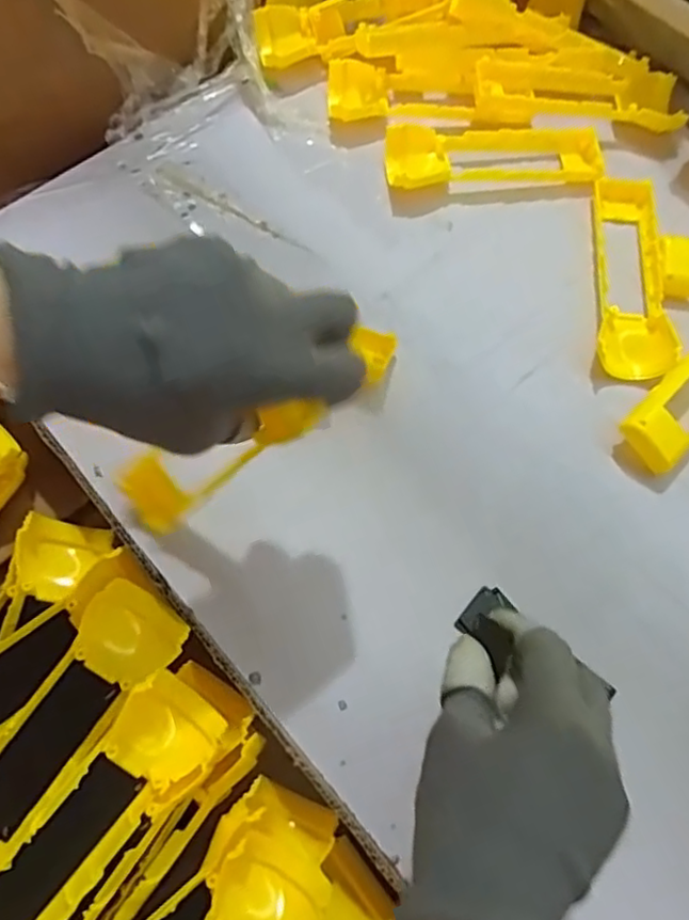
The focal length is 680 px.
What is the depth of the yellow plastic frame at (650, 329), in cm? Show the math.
Edge pixels: (632, 180), (640, 383)
Actual span ≈ 14.4 cm
Span in the image = √((640 - 632)² + (383 - 180)²) = 203 px
Depth = focal length × actual span / span in the image = 680 × 14.4 / 203 = 48.2 cm
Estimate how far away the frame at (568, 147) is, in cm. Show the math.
Edge pixels: (384, 156), (603, 156)
Actual span ≈ 16.8 cm
Span in the image = 603 - 384 = 219 px
Depth = focal length × actual span / span in the image = 680 × 16.8 / 219 = 52.2 cm
